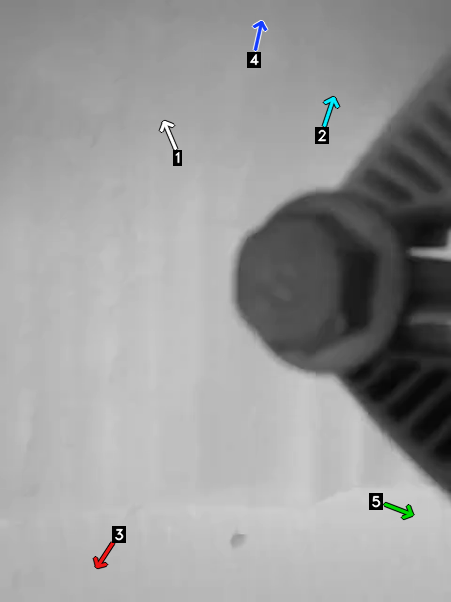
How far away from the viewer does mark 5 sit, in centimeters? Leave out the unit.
24.9

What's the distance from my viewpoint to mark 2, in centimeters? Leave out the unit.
27.6

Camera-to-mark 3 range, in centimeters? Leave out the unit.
26.5

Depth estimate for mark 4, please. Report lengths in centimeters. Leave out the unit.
28.5

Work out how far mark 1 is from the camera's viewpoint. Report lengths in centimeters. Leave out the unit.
28.9

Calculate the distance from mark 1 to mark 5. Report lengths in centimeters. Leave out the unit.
28.8

